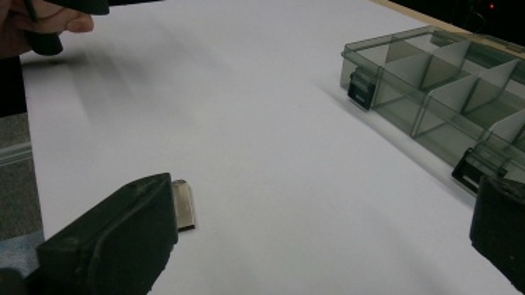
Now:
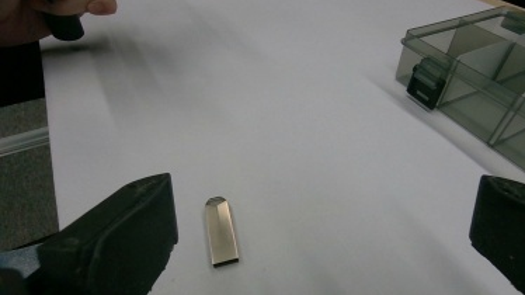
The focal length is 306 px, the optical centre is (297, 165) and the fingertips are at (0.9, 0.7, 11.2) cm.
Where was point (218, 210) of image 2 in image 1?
[179, 189]
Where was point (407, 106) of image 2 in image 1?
[348, 107]
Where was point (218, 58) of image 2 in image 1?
[185, 70]
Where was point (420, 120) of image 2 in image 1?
[357, 118]
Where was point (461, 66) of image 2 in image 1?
[385, 73]
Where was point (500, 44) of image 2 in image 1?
[419, 55]
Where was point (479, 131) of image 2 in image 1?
[405, 126]
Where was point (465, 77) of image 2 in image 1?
[388, 82]
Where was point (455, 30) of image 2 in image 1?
[388, 45]
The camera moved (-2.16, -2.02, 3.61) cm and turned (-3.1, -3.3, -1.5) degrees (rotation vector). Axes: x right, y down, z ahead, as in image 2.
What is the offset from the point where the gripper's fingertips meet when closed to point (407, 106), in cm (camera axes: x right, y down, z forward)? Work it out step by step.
Match in image 1: (348, 107)
Lens distortion: small
Corrected for the turn = (348, 107) rotated by (3.1, 3.3, 1.5) degrees = (369, 90)
Parallax in x = 369 - 407 = -38 px
Pixels from centre = 369 - 297 = 72 px
Depth = (focal length * move right - pixels from centre * move ahead) / parallax = (306 * (-2.16) - 72 * 3.61) / (-38) = (-660.96 - 259.92) / (-38) = -920.88 / (-38) = 24.2 cm
Right of the camera = (x - centre x) * depth / focal length = (407 - 297) * 24.2 / 306 = 8.7 cm
Down from the camera = (y - centre y) * depth / focal length = (106 - 165) * 24.2 / 306 = -4.7 cm
Offset = (right, down, depth) - fingertips = (8.7, -4.7, 24.2) - (0.9, 0.7, 11.2) = (7.8, -5.4, 13.0) cm
Between the fingers? no
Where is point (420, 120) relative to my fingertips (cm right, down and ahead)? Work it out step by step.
Match in image 1: (357, 118)
Lens distortion: small
Corrected for the turn = (357, 118) rotated by (3.1, 3.3, 1.5) degrees = (378, 102)
Parallax in x = 378 - 420 = -42 px
Pixels from centre = 378 - 297 = 81 px
Depth = (focal length * move right - pixels from centre * move ahead) / parallax = (306 * (-2.16) - 81 * 3.61) / (-42) = (-660.96 - 292.41) / (-42) = -953.37 / (-42) = 22.7 cm
Right of the camera = (x - centre x) * depth / focal length = (420 - 297) * 22.7 / 306 = 9.1 cm
Down from the camera = (y - centre y) * depth / focal length = (120 - 165) * 22.7 / 306 = -3.3 cm
Offset = (right, down, depth) - fingertips = (9.1, -3.3, 22.7) - (0.9, 0.7, 11.2) = (8.2, -4.0, 11.5) cm
Between the fingers? no
